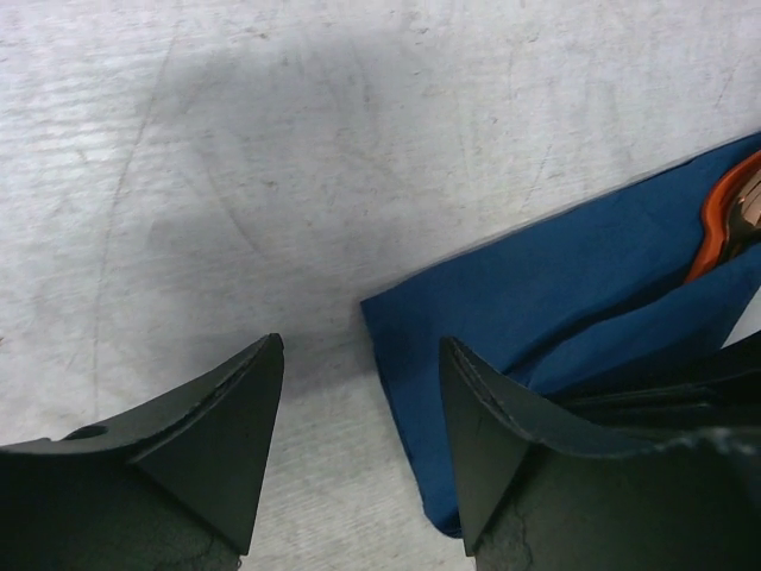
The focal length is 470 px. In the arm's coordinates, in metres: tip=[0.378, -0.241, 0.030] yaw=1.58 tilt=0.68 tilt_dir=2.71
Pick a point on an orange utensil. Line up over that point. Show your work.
Orange utensil: at (717, 220)
Spot straight below the gripper: (351, 330)
Gap right in the picture ≈ 0.157 m
Gap up in the picture ≈ 0.033 m
Picture right, in the arm's axes = (cos(yaw), sin(yaw)) = (cos(1.58), sin(1.58)) = (-0.009, 1.000)
Picture up, in the arm's axes = (-sin(yaw), cos(yaw)) = (-1.000, -0.009)
Move = gap right * picture right + gap up * picture up = 0.157 * (-0.009, 1.000) + 0.033 * (-1.000, -0.009) = (-0.034, 0.157) m
New position = tip + move = (0.378, -0.241) + (-0.034, 0.157) = (0.344, -0.084) m
Distance to move = sqrt((-0.034)^2 + 0.157^2) = 0.161 m
Lined up to begin with (within 0.02 m)? 0.161 >= 0.02, so no
